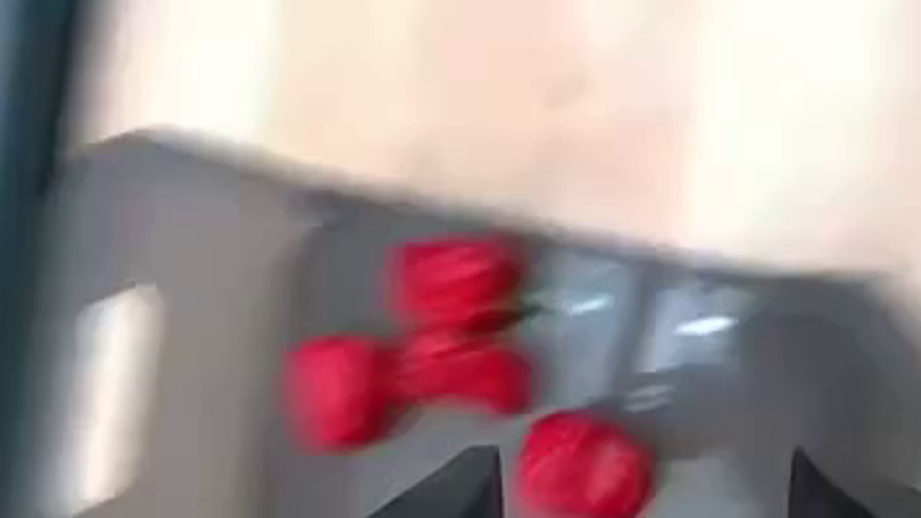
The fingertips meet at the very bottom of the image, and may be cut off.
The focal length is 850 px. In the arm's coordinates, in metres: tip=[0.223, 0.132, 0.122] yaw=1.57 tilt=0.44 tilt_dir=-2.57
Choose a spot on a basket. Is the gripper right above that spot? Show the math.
Basket: pixel (186, 318)
Going straight down, the gripper lands at: (732, 427)
Offset right in the picture ≈ -0.174 m
Offset up in the picture ≈ 0.033 m
Picture right, in the arm's axes = (cos(yaw), sin(yaw)) = (cos(1.57), sin(1.57)) = (0.001, 1.000)
Picture up, in the arm's axes = (-sin(yaw), cos(yaw)) = (-1.000, 0.001)
Move = offset right · picture right + offset up · picture up = -0.174 · (0.001, 1.000) + 0.033 · (-1.000, 0.001) = (-0.033, -0.174) m
Target = tip + move = (0.223, 0.132) + (-0.033, -0.174) = (0.190, -0.042) m
Distance to move = √((-0.033)² + (-0.174)²) = 0.177 m
Lined up (within 0.02 m)? 0.177 ≥ 0.02, so no
